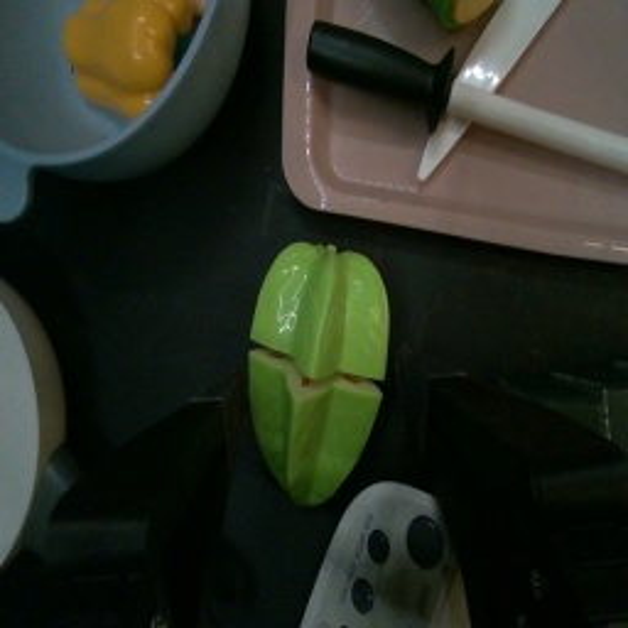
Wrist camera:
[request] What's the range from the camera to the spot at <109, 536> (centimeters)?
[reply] 6.8 cm
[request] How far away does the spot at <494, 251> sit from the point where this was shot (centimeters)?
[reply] 14.9 cm
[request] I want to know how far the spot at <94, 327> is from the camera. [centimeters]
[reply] 17.8 cm
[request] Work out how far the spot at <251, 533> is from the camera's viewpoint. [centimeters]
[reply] 16.7 cm
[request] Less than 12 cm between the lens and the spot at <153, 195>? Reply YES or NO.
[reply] NO
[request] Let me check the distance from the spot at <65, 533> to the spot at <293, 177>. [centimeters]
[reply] 11.4 cm
